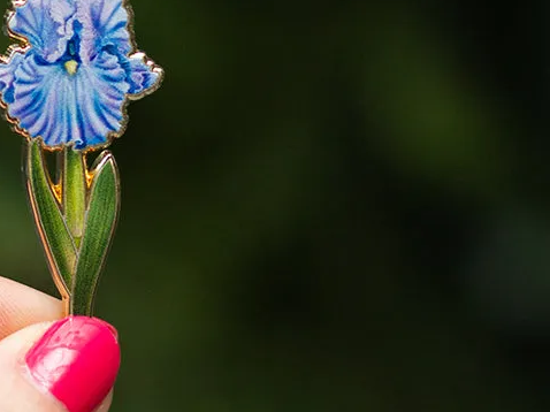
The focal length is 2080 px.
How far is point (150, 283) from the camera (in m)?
0.35
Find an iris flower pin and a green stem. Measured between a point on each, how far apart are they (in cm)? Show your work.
Iris flower pin: at (71, 119), depth ≈ 27.8 cm
Green stem: at (74, 191), depth ≈ 28.3 cm
Difference in the image plane ≈ 1.0 cm
Depth difference = 28.3 - 27.8 = 0.5 cm
Straight-line distance = sqrt(difference in the image plane^2 + depth difference^2) = sqrt(1.0^2 + 0.5^2) = 1.1 cm
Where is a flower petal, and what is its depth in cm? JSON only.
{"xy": [69, 101], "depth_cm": 27.7}
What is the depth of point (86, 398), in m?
0.26
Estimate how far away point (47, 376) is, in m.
0.25
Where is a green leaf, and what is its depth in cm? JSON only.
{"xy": [96, 234], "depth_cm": 28.2}
